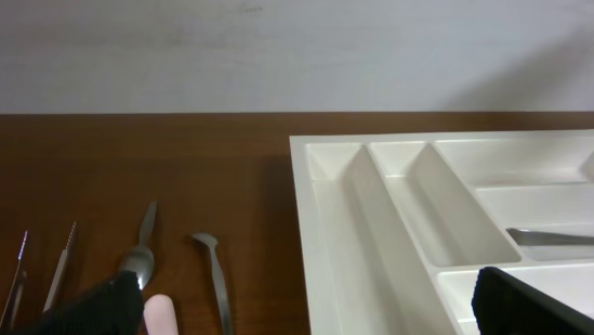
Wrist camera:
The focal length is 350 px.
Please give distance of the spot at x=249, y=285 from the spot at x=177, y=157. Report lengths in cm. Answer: Around 24.7 cm.
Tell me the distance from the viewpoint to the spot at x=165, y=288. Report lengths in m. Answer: About 0.304 m.
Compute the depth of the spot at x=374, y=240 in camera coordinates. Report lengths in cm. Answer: I'd say 35.6 cm.
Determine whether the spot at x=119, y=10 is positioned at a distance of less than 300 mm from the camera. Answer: No
